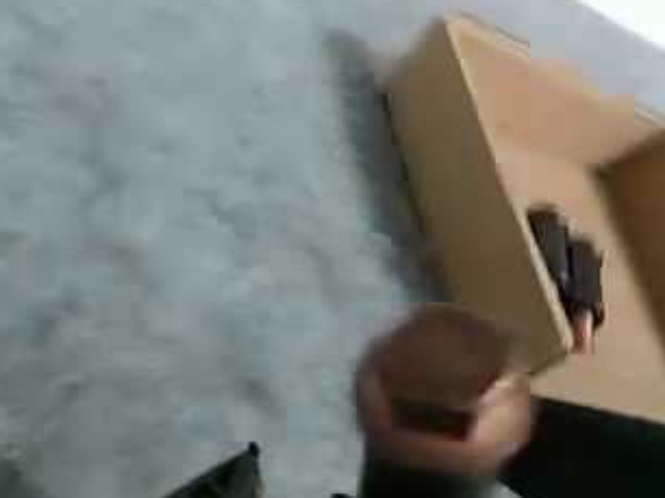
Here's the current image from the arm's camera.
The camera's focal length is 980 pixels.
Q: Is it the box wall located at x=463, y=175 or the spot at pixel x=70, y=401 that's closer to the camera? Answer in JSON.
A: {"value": "spot at pixel x=70, y=401"}
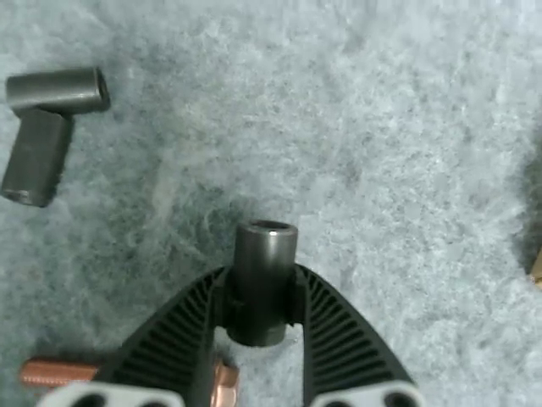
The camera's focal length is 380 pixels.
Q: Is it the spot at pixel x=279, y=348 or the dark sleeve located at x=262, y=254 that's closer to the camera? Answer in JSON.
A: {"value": "dark sleeve located at x=262, y=254"}
